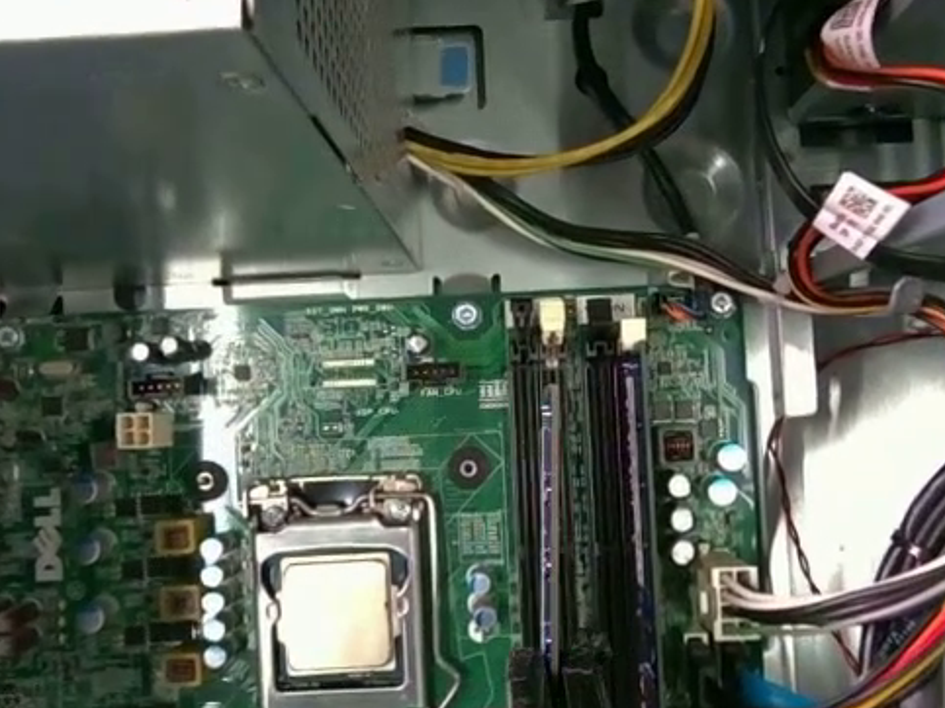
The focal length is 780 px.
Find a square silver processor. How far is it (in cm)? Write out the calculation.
Pixel: (337, 599)
Edge pixels: (333, 556), (338, 674)
Span in the image = √((338 - 333)² + (674 - 556)²) = 118 px
Physical span ≈ 3.2 cm
Distance from the camera = focal length × physical span / span in the image = 780 × 3.2 / 118 = 21.2 cm
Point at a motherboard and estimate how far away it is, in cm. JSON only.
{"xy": [206, 546], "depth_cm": 21.2}
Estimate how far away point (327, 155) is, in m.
0.123
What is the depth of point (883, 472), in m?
0.234
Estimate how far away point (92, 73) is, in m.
0.090
